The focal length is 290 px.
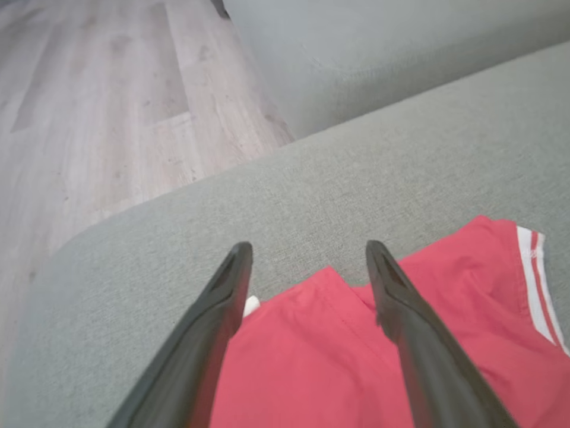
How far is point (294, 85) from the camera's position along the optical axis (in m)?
0.56

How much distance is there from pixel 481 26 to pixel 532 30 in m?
0.10

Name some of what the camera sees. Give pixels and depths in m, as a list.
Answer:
- grey sofa cushion [403, 166]: 0.264 m
- garment [313, 351]: 0.170 m

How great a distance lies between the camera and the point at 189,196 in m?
0.32

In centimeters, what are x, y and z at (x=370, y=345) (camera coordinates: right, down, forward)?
(5.2, 8.0, 17.0)

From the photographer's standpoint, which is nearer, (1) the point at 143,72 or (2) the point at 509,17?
(2) the point at 509,17

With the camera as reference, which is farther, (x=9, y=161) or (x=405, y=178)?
(x=9, y=161)

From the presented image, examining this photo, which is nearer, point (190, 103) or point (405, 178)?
point (405, 178)

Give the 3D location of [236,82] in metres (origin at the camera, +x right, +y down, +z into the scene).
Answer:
(-0.174, -0.480, 1.091)

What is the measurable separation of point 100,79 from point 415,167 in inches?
59.54

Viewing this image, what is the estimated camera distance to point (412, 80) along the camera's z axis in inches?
17.41

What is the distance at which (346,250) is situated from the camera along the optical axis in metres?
0.23

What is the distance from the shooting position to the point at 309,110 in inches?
20.59

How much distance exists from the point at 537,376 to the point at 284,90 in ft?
2.00

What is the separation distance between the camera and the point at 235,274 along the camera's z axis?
3.58 inches

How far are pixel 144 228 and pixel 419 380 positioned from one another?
0.30 metres

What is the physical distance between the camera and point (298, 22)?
53.8cm

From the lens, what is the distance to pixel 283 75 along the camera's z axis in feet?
1.99
